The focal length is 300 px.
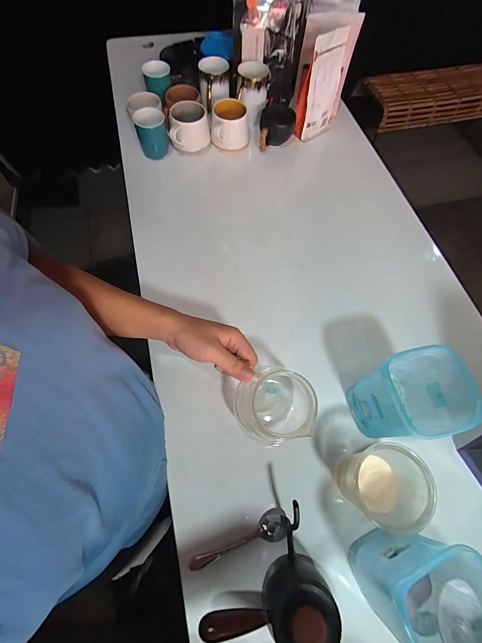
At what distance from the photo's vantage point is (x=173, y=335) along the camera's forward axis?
363 mm

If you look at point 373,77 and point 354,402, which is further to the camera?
point 373,77

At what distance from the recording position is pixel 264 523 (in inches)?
15.66

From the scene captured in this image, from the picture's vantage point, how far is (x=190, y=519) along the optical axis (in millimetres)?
405

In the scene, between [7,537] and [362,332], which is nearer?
[7,537]

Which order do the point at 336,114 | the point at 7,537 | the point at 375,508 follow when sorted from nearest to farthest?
the point at 7,537
the point at 375,508
the point at 336,114

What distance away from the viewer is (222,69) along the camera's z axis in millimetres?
671

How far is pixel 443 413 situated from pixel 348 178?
23.31 inches

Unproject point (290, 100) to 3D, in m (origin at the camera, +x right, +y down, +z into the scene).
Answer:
(0.128, -0.577, 0.778)

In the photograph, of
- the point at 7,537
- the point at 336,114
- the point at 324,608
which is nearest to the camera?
the point at 7,537

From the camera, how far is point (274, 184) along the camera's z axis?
0.750 meters

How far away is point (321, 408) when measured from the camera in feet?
1.544

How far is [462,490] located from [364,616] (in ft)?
0.709

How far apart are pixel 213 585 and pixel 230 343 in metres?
0.307

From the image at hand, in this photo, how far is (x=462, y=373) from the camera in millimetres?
350

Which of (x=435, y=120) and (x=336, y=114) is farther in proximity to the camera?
(x=435, y=120)

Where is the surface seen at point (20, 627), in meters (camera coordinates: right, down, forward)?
(-0.131, 0.181, 0.176)

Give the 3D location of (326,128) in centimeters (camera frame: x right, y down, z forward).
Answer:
(21.3, -47.9, 74.1)

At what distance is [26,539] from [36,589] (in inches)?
1.45

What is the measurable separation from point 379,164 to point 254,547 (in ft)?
2.665

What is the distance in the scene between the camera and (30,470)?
186 millimetres

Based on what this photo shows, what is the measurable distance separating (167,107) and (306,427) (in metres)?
0.746

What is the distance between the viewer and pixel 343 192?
740 millimetres
